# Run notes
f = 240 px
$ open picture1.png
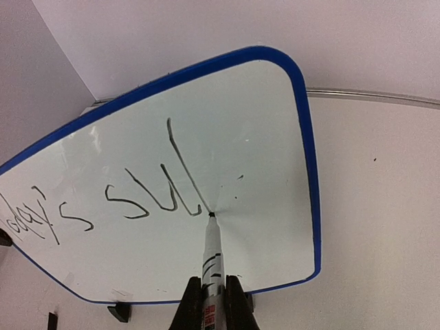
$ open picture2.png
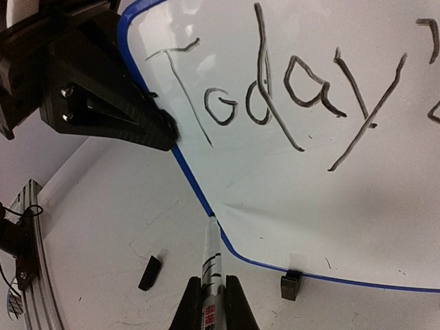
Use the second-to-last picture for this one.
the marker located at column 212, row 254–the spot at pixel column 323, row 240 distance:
8 inches
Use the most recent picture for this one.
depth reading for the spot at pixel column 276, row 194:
5 inches
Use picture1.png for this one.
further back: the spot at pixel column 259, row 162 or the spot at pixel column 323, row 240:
the spot at pixel column 323, row 240
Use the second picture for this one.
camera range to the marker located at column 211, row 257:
4 inches
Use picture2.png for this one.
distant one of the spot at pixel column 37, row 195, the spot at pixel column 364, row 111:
the spot at pixel column 37, row 195
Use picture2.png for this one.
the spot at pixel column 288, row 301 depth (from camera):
7 inches
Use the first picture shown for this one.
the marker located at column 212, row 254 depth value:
4 inches
